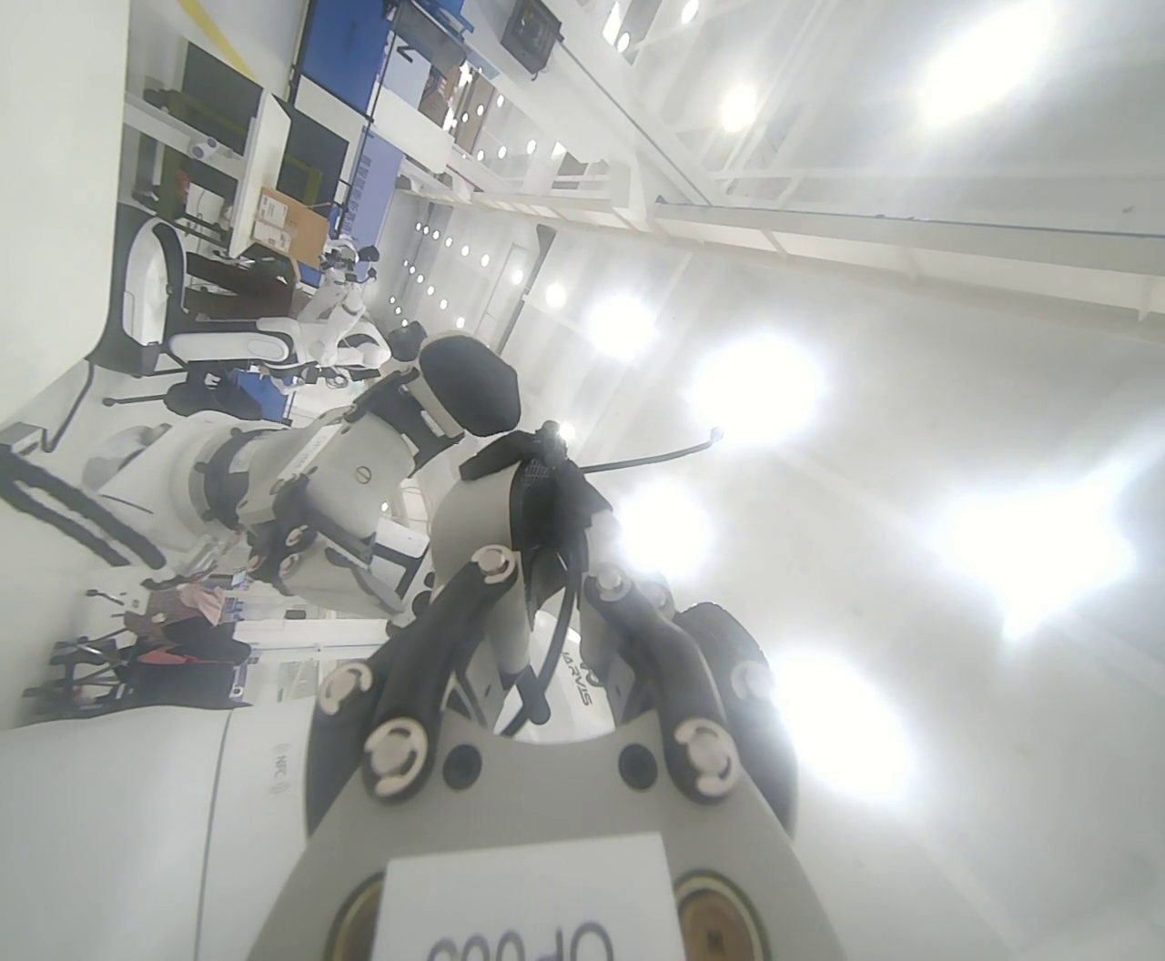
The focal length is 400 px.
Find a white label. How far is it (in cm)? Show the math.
Location: (596, 899)
Edges: (382, 897), (673, 897)
Span in the image = 673 − 382 = 291 px
Physical span ≈ 3.4 cm
Distance from the camera = focal length × physical span / span in the image = 400 × 3.4 / 291 = 4.7 cm
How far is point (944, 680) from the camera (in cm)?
211.0
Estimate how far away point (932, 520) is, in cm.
226.6
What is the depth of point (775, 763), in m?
0.063
